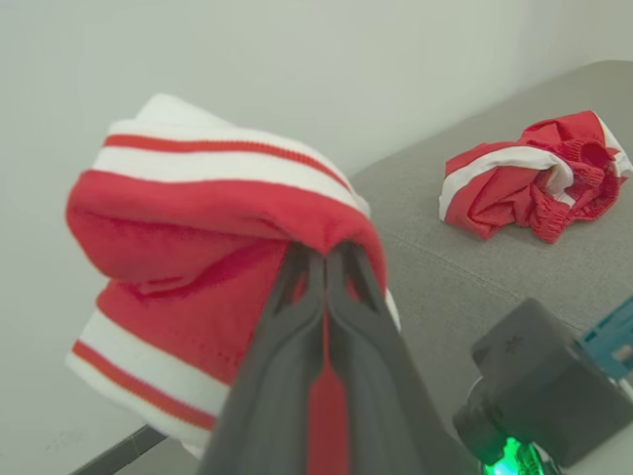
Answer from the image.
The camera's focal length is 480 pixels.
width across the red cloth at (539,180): 11 centimetres.
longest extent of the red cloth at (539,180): 21 centimetres.
